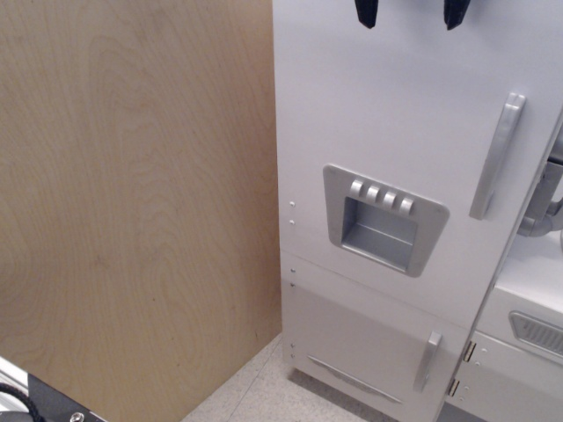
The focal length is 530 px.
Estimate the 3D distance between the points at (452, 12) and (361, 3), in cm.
6.1
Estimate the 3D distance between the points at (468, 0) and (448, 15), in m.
0.017
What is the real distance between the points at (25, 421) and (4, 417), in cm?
1.1
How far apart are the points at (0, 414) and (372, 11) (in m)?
0.327
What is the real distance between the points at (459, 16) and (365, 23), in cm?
6.3
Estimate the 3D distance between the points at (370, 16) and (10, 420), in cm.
32.4
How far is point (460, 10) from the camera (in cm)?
35.5
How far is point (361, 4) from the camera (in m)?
0.364
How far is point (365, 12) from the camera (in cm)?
36.9
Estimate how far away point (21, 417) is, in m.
0.258
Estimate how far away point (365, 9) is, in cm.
36.7
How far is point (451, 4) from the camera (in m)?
0.353
